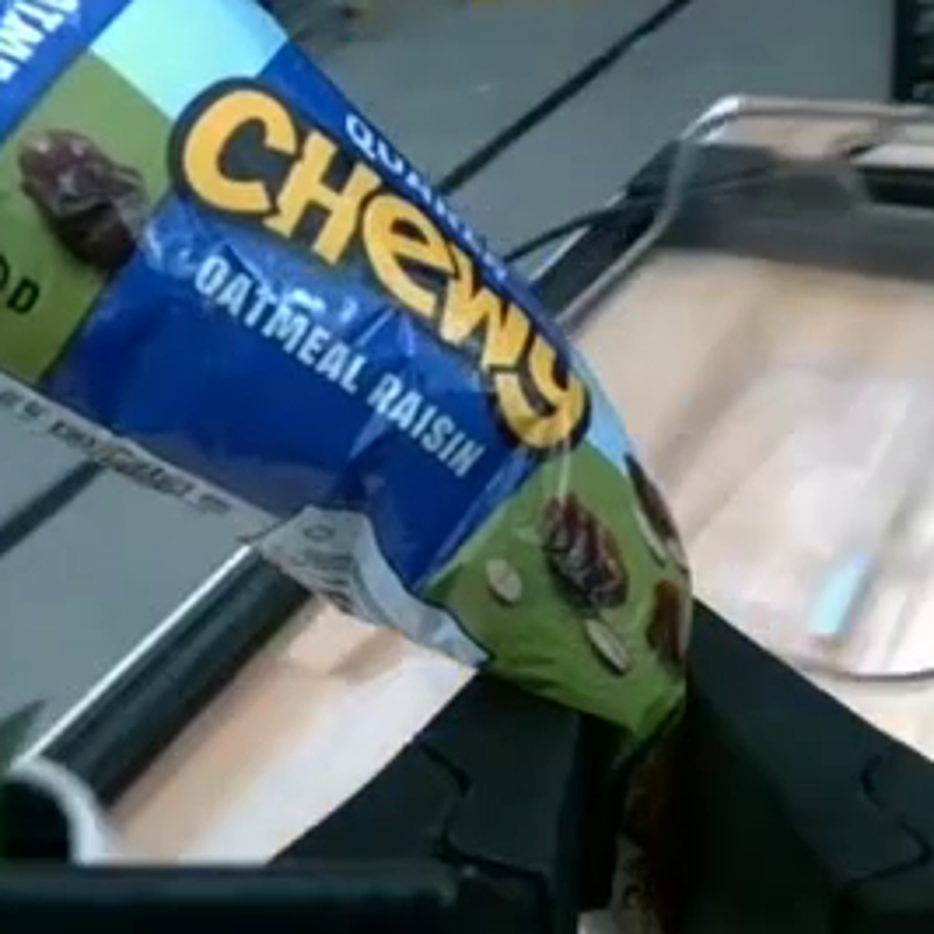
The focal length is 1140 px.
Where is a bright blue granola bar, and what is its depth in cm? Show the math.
Location: (271, 274)
Edge pixels: (123, 473), (416, 172)
Size in the image = sqrt((416 - 123)^2 + (473 - 172)^2) = 420 px
Actual size ≈ 2.8 cm
Depth = focal length * actual size / size in the image = 1140 * 2.8 / 420 = 7.6 cm
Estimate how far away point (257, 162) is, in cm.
7.1
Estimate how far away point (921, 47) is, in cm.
213.2
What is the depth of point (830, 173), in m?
0.551
